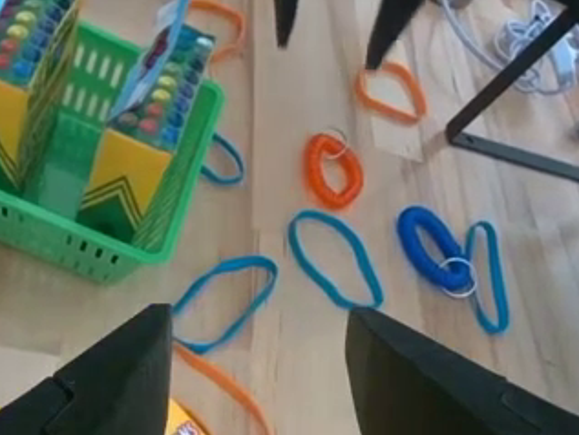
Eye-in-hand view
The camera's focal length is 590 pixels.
Question: Could you check if the point at [123, 13] is closer to the camera than 10 in? Return JSON.
Answer: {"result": false}

Question: How far into the scene is the point at [17, 371], counting from the camera? [inches] Return JSON.
Answer: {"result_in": 9.4}

Question: Which sits closer to the camera, the point at [552, 399] or the point at [324, 6], in this frame? Return JSON.
Answer: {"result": "point at [552, 399]"}

Question: In terms of distance from the camera, does the point at [128, 295] exceed the point at [342, 342]? Return JSON.
Answer: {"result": false}

Question: Check whether the distance from the camera to the point at [479, 63] exceeds 30 in. Return JSON.
Answer: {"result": false}

Question: How far off is the point at [479, 63] from the point at [128, 295]? [inches] Return JSON.
Answer: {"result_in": 16.0}

